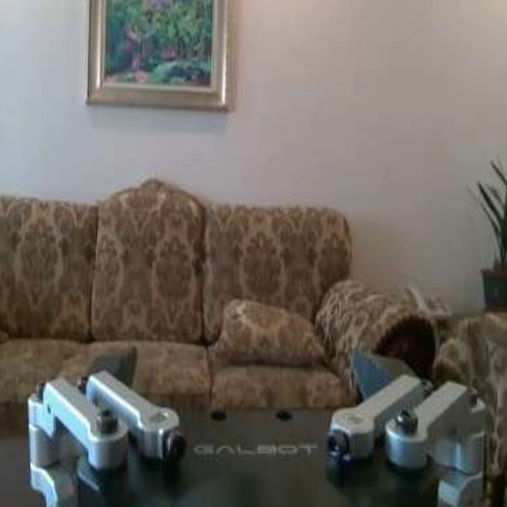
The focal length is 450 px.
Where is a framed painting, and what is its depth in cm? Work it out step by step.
Position in the image: (156, 4)
Edges: (89, 27), (228, 31)
Size in pixels = √((228 - 89)² + (31 - 27)²) = 139 px
Real size ≈ 76.6 cm
Depth = focal length · real size / size in pixels = 450 · 76.6 / 139 = 248.0 cm
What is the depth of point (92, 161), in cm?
247.6
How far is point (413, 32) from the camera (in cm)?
256.0
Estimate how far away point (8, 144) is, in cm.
245.4
